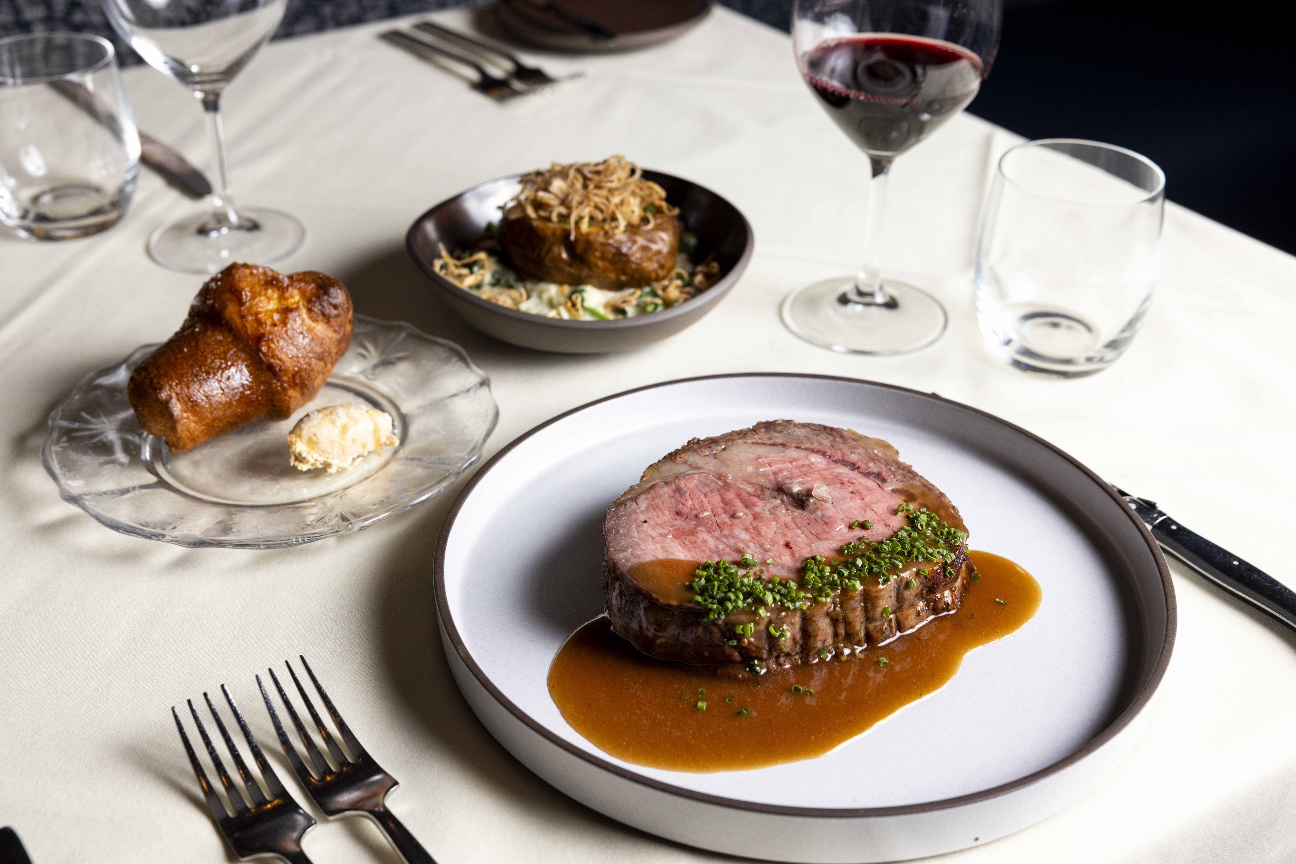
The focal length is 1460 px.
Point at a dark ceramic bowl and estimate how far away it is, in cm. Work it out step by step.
Location: (579, 335)
Edge pixels: (421, 270), (745, 267)
Size in pixels = √((745 − 421)² + (270 − 267)²) = 324 px
Actual size ≈ 14.8 cm
Depth = focal length × actual size ÷ size in pixels = 1460 × 14.8 ÷ 324 = 66.7 cm
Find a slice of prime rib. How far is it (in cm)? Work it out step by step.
Location: (779, 531)
Edge pixels: (605, 557), (966, 528)
Size in pixels = √((966 − 605)² + (557 − 528)²) = 362 px
Actual size ≈ 12.7 cm
Depth = focal length × actual size ÷ size in pixels = 1460 × 12.7 ÷ 362 = 51.2 cm
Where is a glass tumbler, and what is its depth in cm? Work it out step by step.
Location: (1067, 255)
Edge pixels: (1041, 372), (1093, 141)
Size in pixels = √((1093 − 1041)² + (372 − 141)²) = 237 px
Actual size ≈ 10.4 cm
Depth = focal length × actual size ÷ size in pixels = 1460 × 10.4 ÷ 237 = 64.1 cm
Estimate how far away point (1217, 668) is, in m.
0.500
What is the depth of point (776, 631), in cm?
48.4
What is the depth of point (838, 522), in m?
0.517
